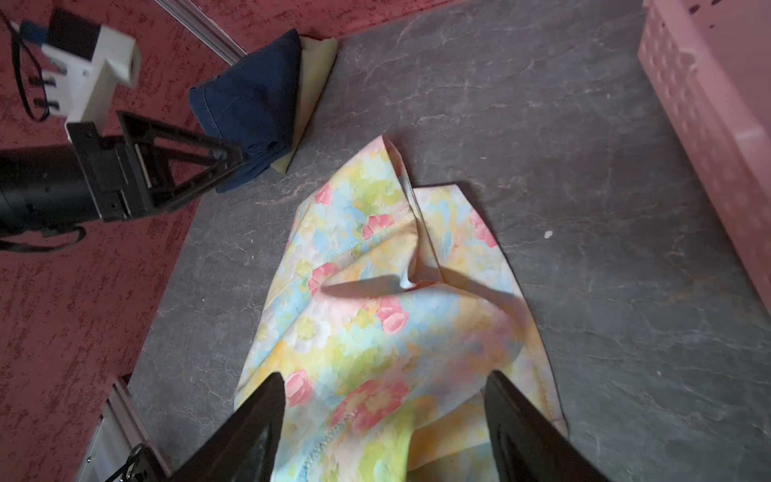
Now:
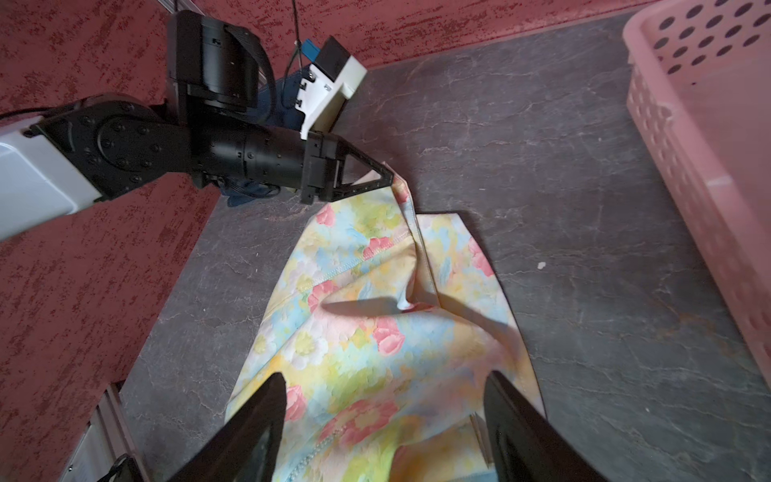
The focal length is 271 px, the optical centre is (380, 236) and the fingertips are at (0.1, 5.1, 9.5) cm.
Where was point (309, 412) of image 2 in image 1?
[317, 396]
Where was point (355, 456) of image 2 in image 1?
[370, 442]
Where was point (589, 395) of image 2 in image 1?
[600, 362]
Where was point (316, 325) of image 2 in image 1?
[317, 309]
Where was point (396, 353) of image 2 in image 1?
[400, 331]
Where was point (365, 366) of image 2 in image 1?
[370, 346]
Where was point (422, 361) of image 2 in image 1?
[428, 337]
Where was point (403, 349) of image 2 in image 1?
[408, 326]
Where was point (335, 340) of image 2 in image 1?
[337, 322]
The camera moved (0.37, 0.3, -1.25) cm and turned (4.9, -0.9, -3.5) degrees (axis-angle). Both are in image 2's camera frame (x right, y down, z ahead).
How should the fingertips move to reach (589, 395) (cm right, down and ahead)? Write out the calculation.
In image 1: (600, 362)
Lens distortion: small
Corrected for the turn = (600, 362) rotated by (-4.9, 0.9, 3.5) degrees = (609, 408)
Disparity in x = 609 − 589 = 20 px
Pixels from centre = 609 − 380 = 229 px
Depth = (focal length × move right − pixels from centre × move ahead) / disparity = (271 × 0.37 − 229 × (-1.25)) / 20 = (100.27 − (-286.25)) / 20 = 386.52 / 20 = 19.3 cm
Right of the camera ≈ 15.0 cm
Down from the camera ≈ 10.6 cm
Offset = (right, down, depth) − fingertips = (15.0, 10.6, 19.3) − (0.1, 5.1, 9.5) = (14.9, 5.5, 9.8) cm
Between the fingers? no
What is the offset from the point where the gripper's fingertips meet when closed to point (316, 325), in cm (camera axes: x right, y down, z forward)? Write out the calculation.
In image 1: (317, 309)
Lens distortion: small
Corrected for the turn = (317, 309) rotated by (-4.9, 0.9, 3.5) degrees = (315, 330)
Disparity in y = 330 − 325 = 5 px, too small to triangulate
Depth ≈ 26.9 cm
Right of the camera ≈ -6.4 cm
Down from the camera ≈ 8.3 cm
Offset = (right, down, depth) − fingertips = (-6.4, 8.3, 26.9) − (0.1, 5.1, 9.5) = (-6.5, 3.2, 17.4) cm
Between the fingers? no
